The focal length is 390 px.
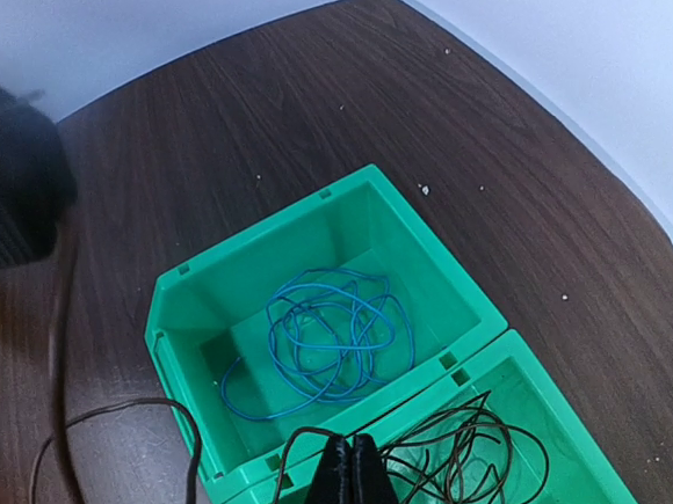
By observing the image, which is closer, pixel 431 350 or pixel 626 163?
pixel 431 350

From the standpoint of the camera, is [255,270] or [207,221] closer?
[255,270]

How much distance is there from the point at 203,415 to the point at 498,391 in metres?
0.16

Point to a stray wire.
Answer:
(118,406)

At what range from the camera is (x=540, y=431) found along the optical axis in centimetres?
16.5

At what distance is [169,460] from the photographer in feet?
0.74

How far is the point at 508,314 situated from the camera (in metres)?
0.25

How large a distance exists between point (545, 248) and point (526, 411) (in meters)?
0.15

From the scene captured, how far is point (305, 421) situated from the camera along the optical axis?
23.2cm

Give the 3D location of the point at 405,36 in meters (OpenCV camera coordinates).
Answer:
(0.084, -0.264, 0.428)

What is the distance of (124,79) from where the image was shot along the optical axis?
482 mm

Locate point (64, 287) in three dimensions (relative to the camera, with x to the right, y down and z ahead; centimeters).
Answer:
(-24.9, 3.4, 30.0)

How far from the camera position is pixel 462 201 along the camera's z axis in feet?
0.99

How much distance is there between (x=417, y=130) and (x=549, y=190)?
0.430 feet

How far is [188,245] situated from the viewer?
308mm

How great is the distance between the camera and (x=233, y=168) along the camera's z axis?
34.4cm

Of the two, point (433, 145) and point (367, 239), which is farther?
point (433, 145)

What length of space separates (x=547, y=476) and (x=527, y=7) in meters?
0.43
